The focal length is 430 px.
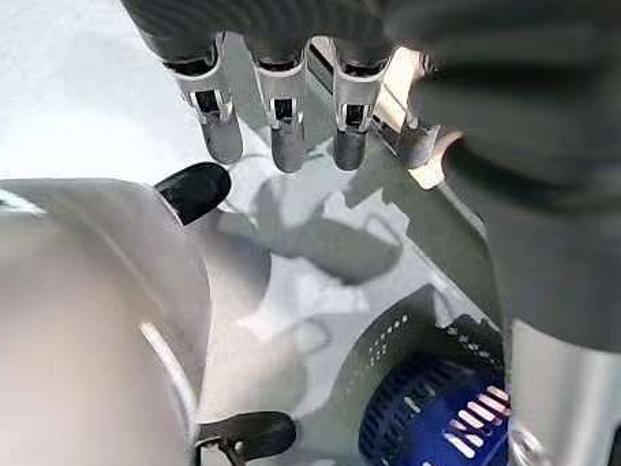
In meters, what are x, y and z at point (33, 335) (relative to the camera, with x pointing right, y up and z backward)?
(-0.076, -0.028, -0.118)

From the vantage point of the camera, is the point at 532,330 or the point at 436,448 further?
the point at 436,448

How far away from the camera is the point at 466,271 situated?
0.722 metres

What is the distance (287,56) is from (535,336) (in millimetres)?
108

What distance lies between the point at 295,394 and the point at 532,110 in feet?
2.272

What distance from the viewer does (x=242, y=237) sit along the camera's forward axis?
64.2 cm

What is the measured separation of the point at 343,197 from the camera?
66.4 cm

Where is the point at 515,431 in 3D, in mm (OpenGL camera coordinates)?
(43, -42, -86)

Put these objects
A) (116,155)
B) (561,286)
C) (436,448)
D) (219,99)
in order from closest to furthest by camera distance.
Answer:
1. (561,286)
2. (219,99)
3. (436,448)
4. (116,155)

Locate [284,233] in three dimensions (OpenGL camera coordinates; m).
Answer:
(-0.040, -0.001, -0.653)

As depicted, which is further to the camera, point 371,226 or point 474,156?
point 371,226

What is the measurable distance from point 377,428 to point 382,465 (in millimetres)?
46

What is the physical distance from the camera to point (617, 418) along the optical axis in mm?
68

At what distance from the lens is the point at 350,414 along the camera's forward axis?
0.708 m

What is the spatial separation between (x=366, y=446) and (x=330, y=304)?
21.5cm

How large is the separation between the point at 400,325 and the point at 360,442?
195 millimetres

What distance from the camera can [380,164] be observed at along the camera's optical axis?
0.669m

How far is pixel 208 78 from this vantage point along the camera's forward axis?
141 millimetres

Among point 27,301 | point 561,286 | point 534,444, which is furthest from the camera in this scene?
point 27,301

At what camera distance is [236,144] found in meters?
0.178

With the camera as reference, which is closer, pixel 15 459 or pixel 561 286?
pixel 561 286

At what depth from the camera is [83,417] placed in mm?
114

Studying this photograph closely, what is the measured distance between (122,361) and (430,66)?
0.399ft
